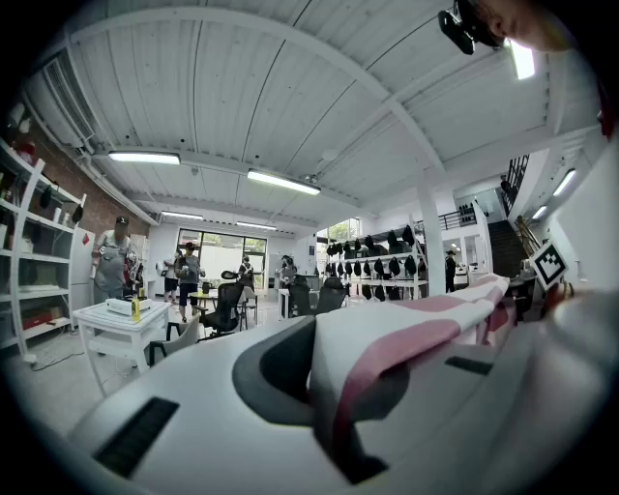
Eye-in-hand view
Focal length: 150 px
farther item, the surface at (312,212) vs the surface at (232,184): The surface at (312,212)
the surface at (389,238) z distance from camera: 6.8 ft
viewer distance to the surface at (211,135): 4.7 ft
